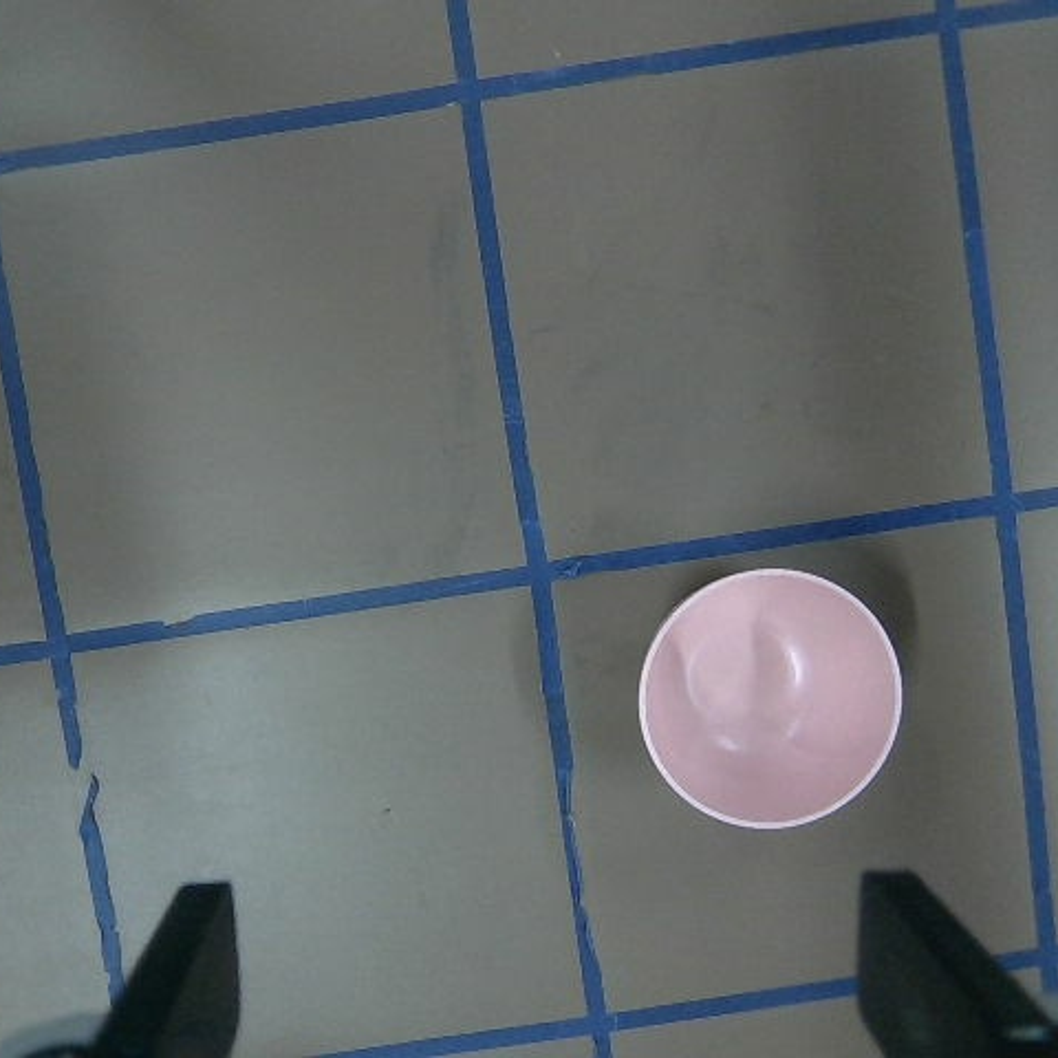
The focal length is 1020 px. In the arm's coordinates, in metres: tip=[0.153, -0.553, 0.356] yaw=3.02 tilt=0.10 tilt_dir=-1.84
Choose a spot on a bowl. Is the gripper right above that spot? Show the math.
Bowl: pixel (772, 673)
Spot straight below the gripper: (487, 641)
Gap right in the picture ~ 0.143 m
Gap up in the picture ~ -0.019 m
Picture right, in the arm's axes = (cos(yaw), sin(yaw)) = (cos(3.02), sin(3.02)) = (-0.993, 0.121)
Picture up, in the arm's axes = (-sin(yaw), cos(yaw)) = (-0.121, -0.993)
Move = gap right * picture right + gap up * picture up = 0.143 * (-0.993, 0.121) + (-0.019) * (-0.121, -0.993) = (-0.140, 0.036) m
Goal = tip + move = (0.153, -0.553) + (-0.140, 0.036) = (0.013, -0.517) m
Length of the move = sqrt((-0.140)**2 + 0.036**2) = 0.145 m
Lined up (within 0.02 m)? 0.145 >= 0.02, so no
